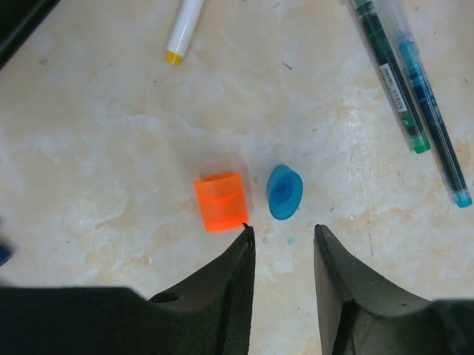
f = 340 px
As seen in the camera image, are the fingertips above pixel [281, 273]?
Yes.
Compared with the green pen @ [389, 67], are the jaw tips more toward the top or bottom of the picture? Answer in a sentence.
The jaw tips are closer to the bottom edge than the green pen @ [389, 67].
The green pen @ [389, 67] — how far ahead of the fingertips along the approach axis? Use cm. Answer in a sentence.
Along the gripper's pointing direction, the green pen @ [389, 67] lies ahead of the fingertips by 9.7 cm.
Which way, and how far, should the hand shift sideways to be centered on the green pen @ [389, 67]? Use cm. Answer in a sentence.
The arm's lateral step to align the jaws with the green pen @ [389, 67] is 5.8 cm to the right.
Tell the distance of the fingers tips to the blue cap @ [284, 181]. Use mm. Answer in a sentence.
The distance separating the blue cap @ [284, 181] from the fingertips is 45 mm.
